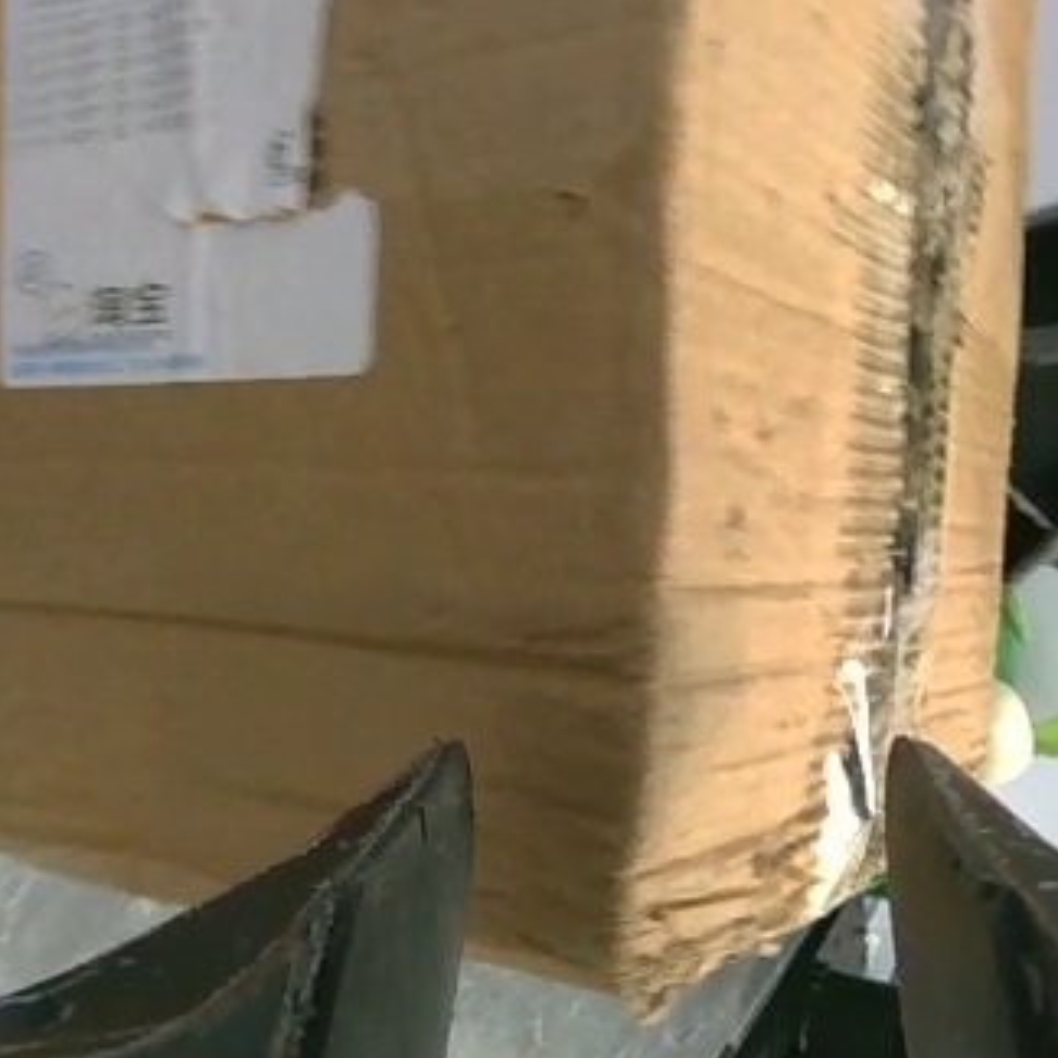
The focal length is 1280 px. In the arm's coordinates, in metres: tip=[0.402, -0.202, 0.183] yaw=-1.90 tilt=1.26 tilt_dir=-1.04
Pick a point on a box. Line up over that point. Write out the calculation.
Box: pixel (416, 269)
Where the gripper would land: (287, 732)
Offset right in the image ≈ -0.004 m
Offset up in the image ≈ 0.060 m
Image right, in the arm's axes = (cos(yaw), sin(yaw)) = (cos(-1.90), sin(-1.90)) = (-0.323, -0.946)
Image up, in the arm's axes = (-sin(yaw), cos(yaw)) = (0.946, -0.323)
Move = offset right · image right + offset up · image up = -0.004 · (-0.323, -0.946) + 0.060 · (0.946, -0.323) = (0.058, -0.016) m
New position = tip + move = (0.402, -0.202) + (0.058, -0.016) = (0.460, -0.218) m
Distance to move = √(0.058² + (-0.016)²) = 0.060 m
Lined up before the move (within 0.02 m)? 0.060 ≥ 0.02, so no
